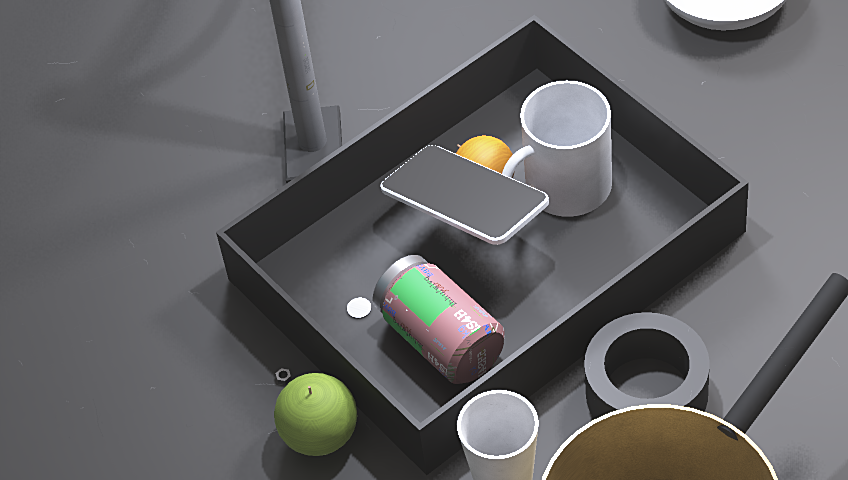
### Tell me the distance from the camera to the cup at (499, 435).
Estimated at 186 centimetres.

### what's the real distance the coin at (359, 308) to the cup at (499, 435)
22 centimetres

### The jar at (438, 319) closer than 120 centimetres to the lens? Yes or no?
No

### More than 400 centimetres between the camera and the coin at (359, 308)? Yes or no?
No

